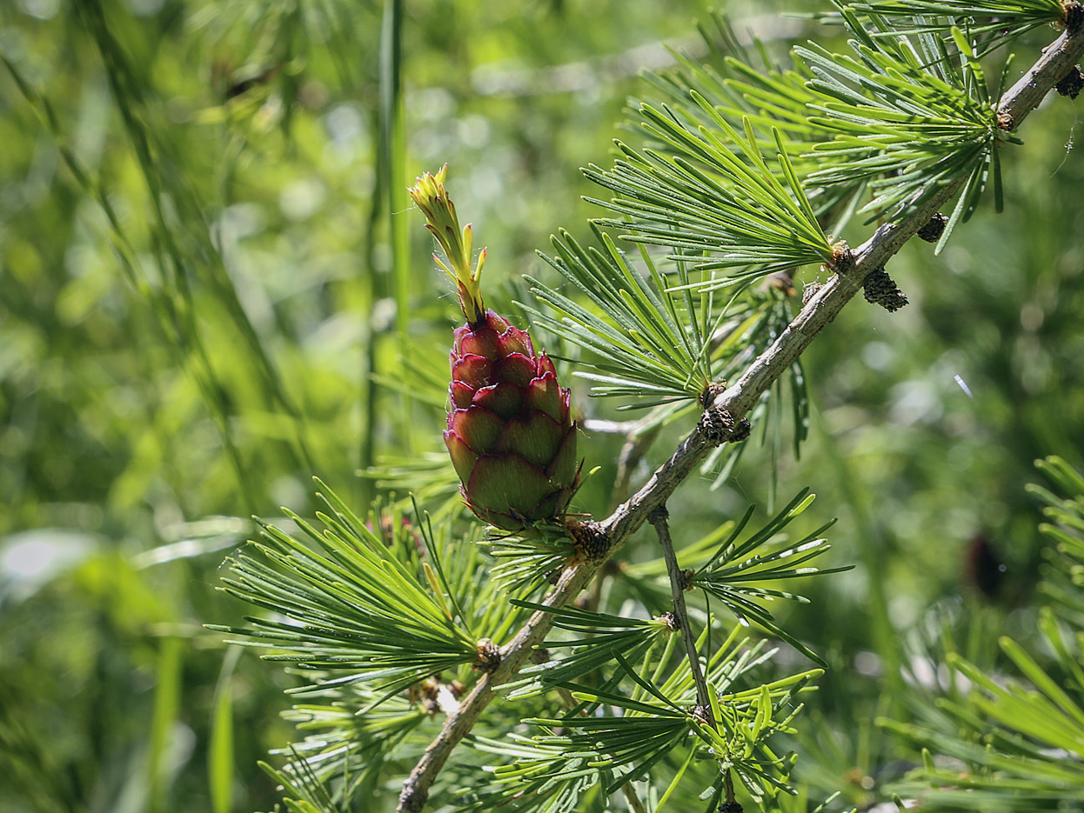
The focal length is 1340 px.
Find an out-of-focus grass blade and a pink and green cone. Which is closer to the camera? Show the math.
Out-of-focus grass blade: at (224, 765), depth ≈ 28.9 cm
Pink and green cone: at (498, 395), depth ≈ 18.6 cm
Depths: 18.6 < 28.9
Answer: pink and green cone
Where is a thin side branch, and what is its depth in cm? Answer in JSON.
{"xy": [684, 613], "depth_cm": 19.1}
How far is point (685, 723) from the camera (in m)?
0.188
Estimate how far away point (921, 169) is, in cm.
19.3
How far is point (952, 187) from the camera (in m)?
0.194
